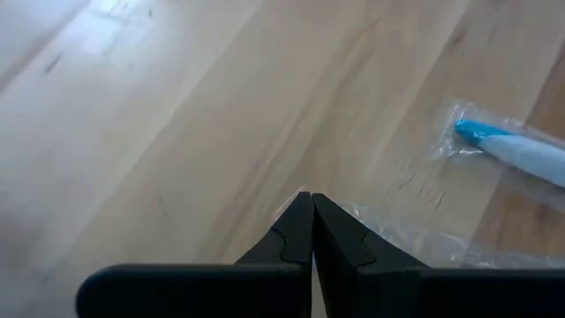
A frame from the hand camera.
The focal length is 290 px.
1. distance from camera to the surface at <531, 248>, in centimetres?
10.2 centimetres
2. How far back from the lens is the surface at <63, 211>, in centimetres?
11.9 centimetres
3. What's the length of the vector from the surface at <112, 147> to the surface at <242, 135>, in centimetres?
5.8 centimetres
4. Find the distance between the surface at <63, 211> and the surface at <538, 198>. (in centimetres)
18.9 centimetres
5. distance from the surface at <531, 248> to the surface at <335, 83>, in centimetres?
9.6 centimetres
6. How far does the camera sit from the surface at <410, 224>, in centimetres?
10.7 centimetres
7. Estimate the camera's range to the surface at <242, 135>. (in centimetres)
12.3 centimetres
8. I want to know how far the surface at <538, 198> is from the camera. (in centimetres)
10.6 centimetres
